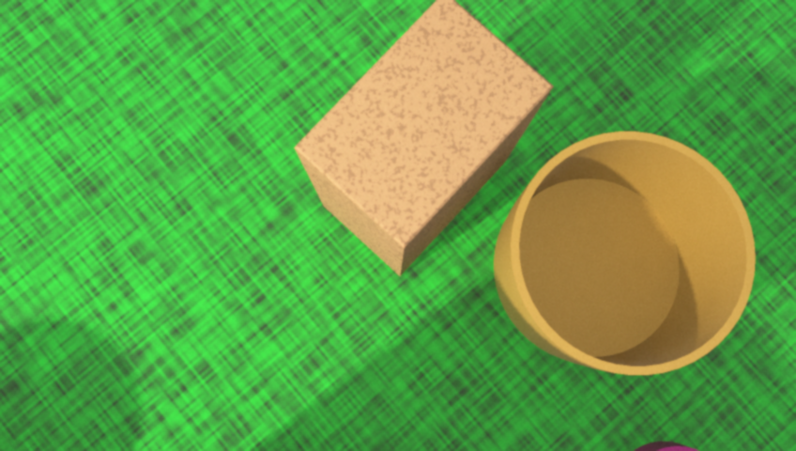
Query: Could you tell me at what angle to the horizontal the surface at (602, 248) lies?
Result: About 0 degrees
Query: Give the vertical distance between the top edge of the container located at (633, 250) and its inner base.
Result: About 6.8 cm
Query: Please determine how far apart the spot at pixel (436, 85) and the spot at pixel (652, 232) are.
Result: About 16.7 cm
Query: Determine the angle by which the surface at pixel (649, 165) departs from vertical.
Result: About 2 degrees
